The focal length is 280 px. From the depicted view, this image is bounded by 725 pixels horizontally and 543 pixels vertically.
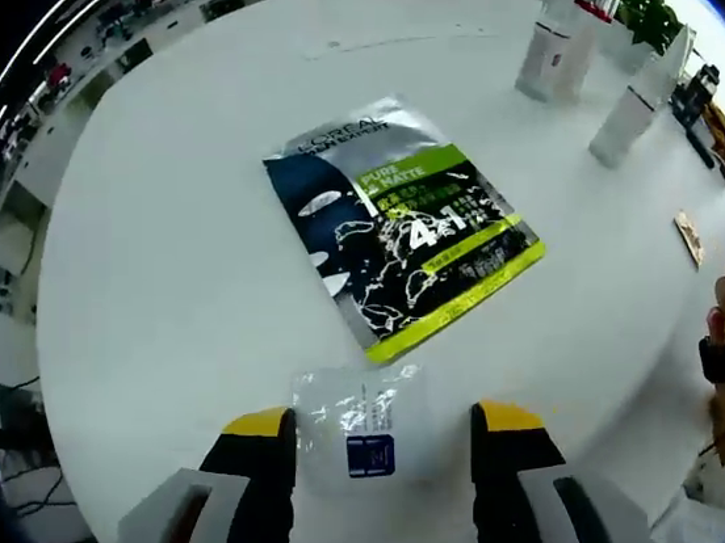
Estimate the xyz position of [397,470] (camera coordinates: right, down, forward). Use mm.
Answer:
(15, 92, 104)

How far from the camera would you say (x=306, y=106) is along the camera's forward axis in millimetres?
188

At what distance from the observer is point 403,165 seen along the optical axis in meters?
0.157

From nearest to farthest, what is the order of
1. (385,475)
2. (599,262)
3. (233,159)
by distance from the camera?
1. (385,475)
2. (599,262)
3. (233,159)

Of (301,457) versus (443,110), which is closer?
(301,457)

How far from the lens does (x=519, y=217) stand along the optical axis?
0.144 metres

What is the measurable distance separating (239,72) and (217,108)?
0.234 feet

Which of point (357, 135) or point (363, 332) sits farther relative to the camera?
point (357, 135)

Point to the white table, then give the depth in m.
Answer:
[167,214], 0.160 m

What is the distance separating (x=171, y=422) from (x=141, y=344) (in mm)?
53

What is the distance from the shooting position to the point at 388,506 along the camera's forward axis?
0.097 metres

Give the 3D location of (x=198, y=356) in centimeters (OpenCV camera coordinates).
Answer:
(-8.9, 4.5, 12.6)

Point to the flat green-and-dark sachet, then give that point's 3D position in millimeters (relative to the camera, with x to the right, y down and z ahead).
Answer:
[397,221], at (18, -27, 143)

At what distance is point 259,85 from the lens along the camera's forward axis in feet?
0.685

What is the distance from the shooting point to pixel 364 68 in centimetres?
20.8

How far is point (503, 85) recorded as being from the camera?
19.9 cm

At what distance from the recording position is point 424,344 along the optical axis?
0.408 feet

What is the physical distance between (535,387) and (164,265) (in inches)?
8.95

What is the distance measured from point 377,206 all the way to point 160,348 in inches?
5.97
